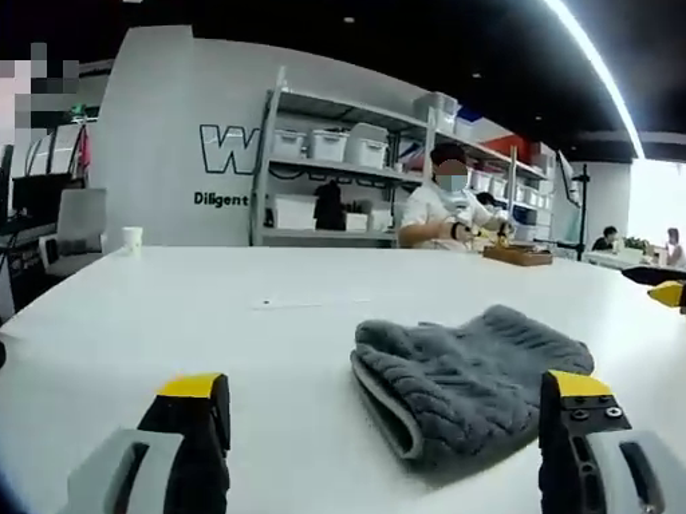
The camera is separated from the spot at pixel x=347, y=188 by 307 centimeters.
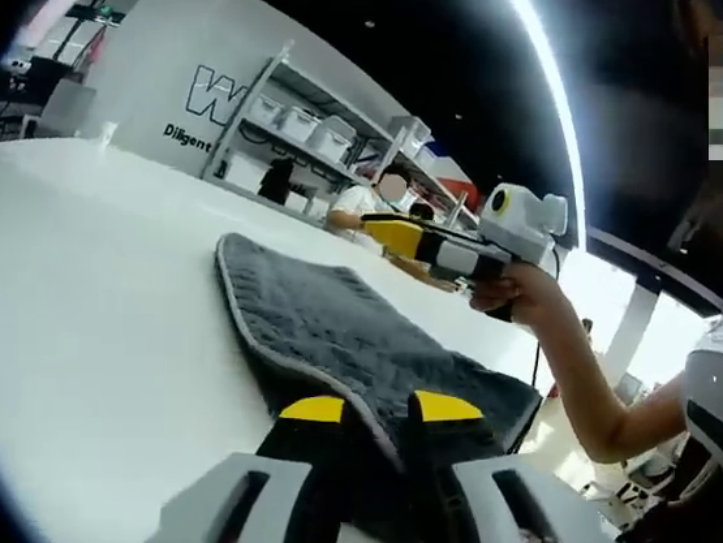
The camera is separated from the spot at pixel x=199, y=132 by 211 centimeters.
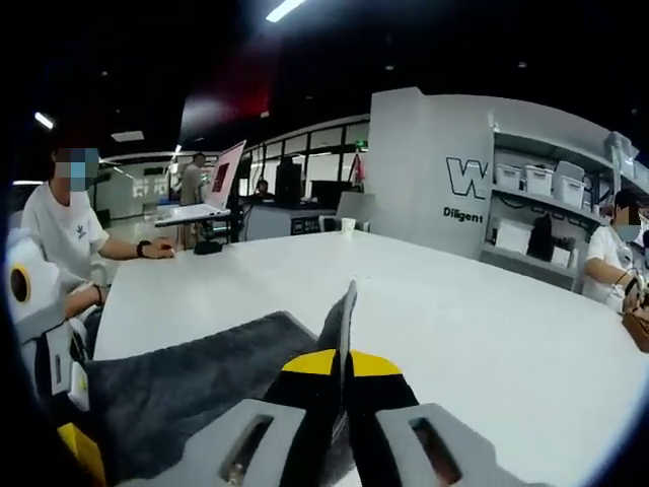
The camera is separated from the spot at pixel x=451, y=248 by 243 centimeters.
